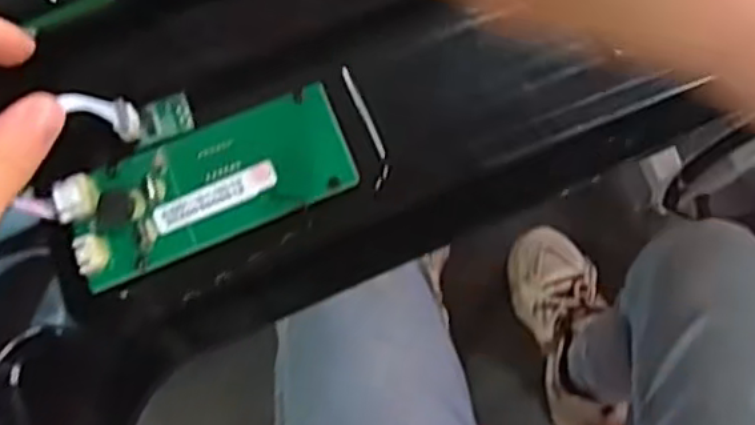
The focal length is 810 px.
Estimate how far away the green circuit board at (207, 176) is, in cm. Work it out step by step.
Edge pixels: (69, 242), (341, 127)
Physical span: about 11.8 cm
Span in the image = sqrt((341 - 69)^2 + (242 - 127)^2) = 295 px
Depth = focal length * physical span / span in the image = 810 * 11.8 / 295 = 32.4 cm
